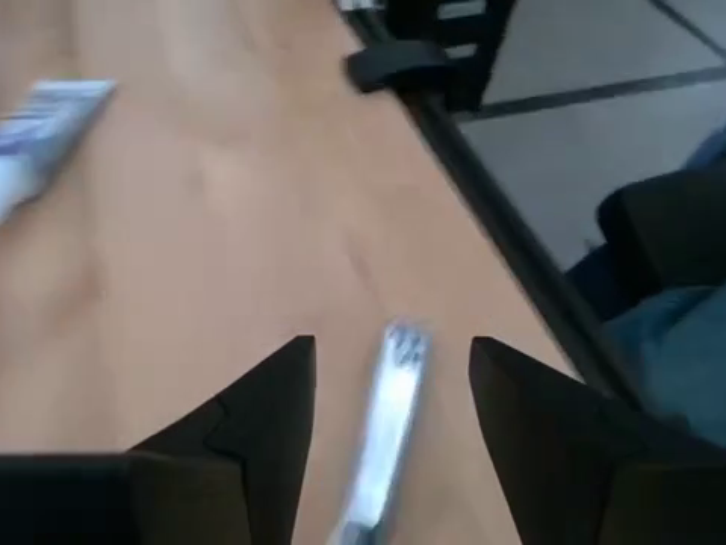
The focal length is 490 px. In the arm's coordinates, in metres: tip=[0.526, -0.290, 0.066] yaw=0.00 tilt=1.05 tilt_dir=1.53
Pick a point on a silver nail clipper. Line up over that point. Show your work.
Silver nail clipper: at (400, 371)
Where the gripper would land: (373, 452)
Offset right in the picture ≈ 0.010 m
Offset up in the picture ≈ 0.027 m
Picture right, in the arm's axes = (cos(yaw), sin(yaw)) = (cos(0.00), sin(0.00)) = (1.000, 0.000)
Picture up, in the arm's axes = (-sin(yaw), cos(yaw)) = (0.000, 1.000)
Move = offset right × picture right + offset up × picture up = 0.010 × (1.000, 0.000) + 0.027 × (0.000, 1.000) = (0.010, 0.027) m
New position = tip + move = (0.526, -0.290) + (0.010, 0.027) = (0.536, -0.263) m
Length of the move = √(0.010² + 0.027²) = 0.029 m
Lined up before moving (within 0.02 m)? 0.029 ≥ 0.02, so no
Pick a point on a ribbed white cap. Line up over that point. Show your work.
Ribbed white cap: at (0, 182)
Where the gripper would land: (373, 452)
Offset right in the picture ≈ -0.146 m
Offset up in the picture ≈ 0.096 m
Picture right, in the arm's axes = (cos(yaw), sin(yaw)) = (cos(0.00), sin(0.00)) = (1.000, 0.000)
Picture up, in the arm's axes = (-sin(yaw), cos(yaw)) = (0.000, 1.000)
Move = offset right × picture right + offset up × picture up = -0.146 × (1.000, 0.000) + 0.096 × (0.000, 1.000) = (-0.146, 0.096) m
New position = tip + move = (0.526, -0.290) + (-0.146, 0.096) = (0.380, -0.194) m
Length of the move = √((-0.146)² + 0.096²) = 0.175 m
Lined up before moving (within 0.02 m)? 0.175 ≥ 0.02, so no
